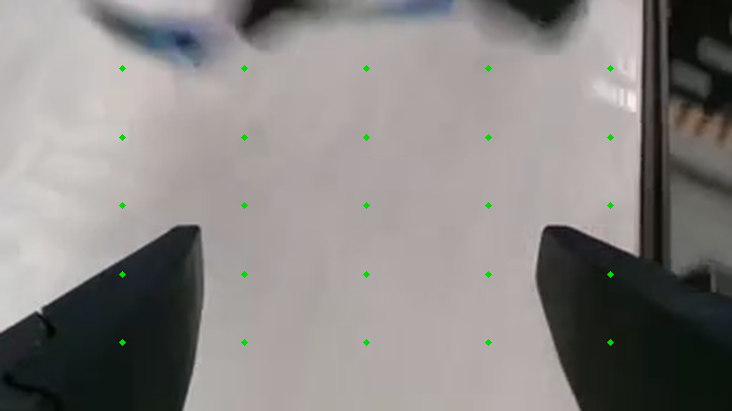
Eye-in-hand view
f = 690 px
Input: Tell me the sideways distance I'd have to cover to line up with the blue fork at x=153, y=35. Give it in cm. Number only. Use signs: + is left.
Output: 10.3
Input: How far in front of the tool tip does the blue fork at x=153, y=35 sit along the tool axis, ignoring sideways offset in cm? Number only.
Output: 30.5
